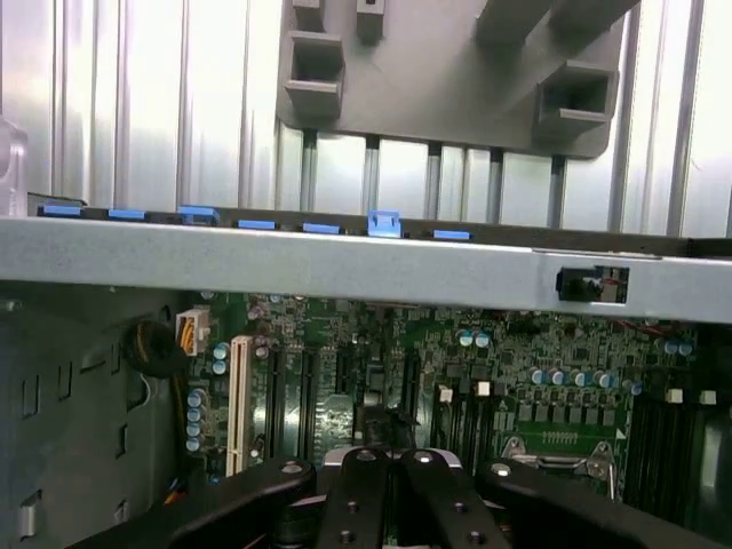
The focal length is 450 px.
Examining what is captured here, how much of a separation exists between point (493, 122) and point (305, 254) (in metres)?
0.21

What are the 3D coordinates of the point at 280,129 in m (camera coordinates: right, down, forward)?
(-0.053, -0.094, 0.283)

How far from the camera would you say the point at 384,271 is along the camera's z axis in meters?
0.12

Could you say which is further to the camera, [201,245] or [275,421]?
[275,421]

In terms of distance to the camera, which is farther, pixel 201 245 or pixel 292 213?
pixel 292 213

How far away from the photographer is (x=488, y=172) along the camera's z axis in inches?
11.30

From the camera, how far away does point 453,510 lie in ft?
0.27

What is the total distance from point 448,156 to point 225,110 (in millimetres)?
143

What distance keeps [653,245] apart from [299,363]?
22.8cm

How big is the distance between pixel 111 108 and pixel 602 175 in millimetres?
313

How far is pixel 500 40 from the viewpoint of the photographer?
274mm

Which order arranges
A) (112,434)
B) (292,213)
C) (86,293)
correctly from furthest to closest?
(292,213) → (112,434) → (86,293)

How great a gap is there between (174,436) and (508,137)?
0.910 ft

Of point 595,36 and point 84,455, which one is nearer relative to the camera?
point 84,455

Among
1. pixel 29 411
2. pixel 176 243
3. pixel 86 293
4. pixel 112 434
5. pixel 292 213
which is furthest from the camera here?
pixel 292 213

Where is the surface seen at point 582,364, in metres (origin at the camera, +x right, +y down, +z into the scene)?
(0.134, 0.052, 0.275)

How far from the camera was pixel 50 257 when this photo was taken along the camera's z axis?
118mm

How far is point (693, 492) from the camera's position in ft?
0.92

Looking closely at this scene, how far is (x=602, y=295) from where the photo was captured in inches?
4.80

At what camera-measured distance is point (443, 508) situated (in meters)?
0.08

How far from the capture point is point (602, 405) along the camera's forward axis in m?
0.28

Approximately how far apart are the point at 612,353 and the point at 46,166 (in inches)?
14.54

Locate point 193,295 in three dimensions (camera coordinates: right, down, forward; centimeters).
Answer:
(-10.3, 1.0, 27.1)
